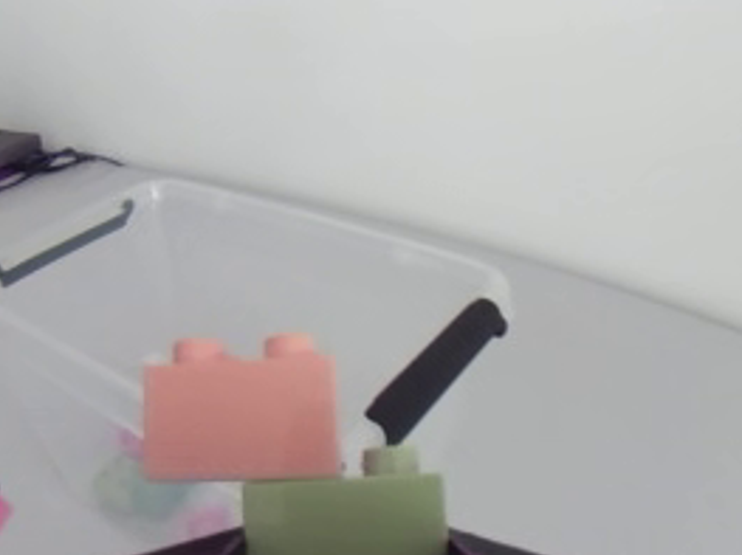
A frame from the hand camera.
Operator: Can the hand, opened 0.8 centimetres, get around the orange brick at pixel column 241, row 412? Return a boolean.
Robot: false
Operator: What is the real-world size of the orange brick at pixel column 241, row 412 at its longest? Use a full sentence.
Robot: Measured along its longest side, the orange brick at pixel column 241, row 412 is about 3.2 centimetres.
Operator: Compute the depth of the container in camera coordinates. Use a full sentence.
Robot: Looking through the camera, the container is about 38.3 centimetres away.
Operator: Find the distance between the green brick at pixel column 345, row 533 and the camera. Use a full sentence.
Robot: From where the picture was taken, the green brick at pixel column 345, row 533 is about 9.9 centimetres away.
